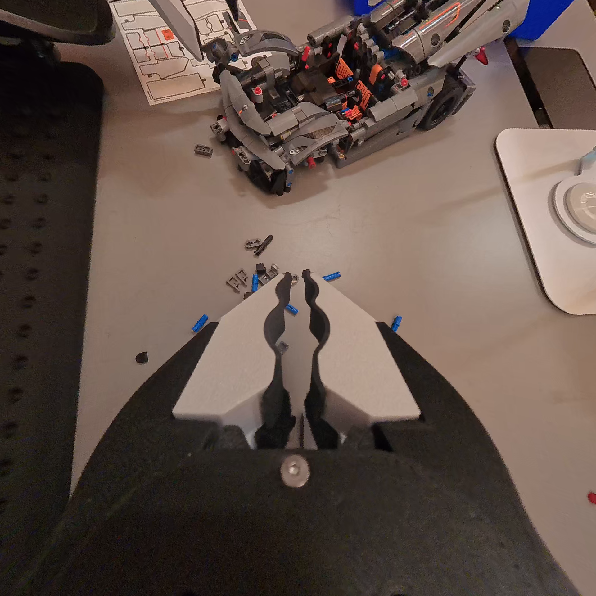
How far does point (312, 571) lie from the point of view of this shot? Roughly is fine. -> about 38 millimeters
Where along the depth axis is the lego car at pixel (338, 106), counting from the camera? Roughly is fine. -> about 234 millimeters
Is point (275, 306) further back in the scene than point (402, 250)? Answer yes or no. -> no
How much distance separates the camera from point (45, 228)? Roughly is fine. -> about 197 millimeters
What's the straight distance from point (275, 306) over to the lego car at pixel (338, 106)? Roughly is fine. -> about 229 millimeters
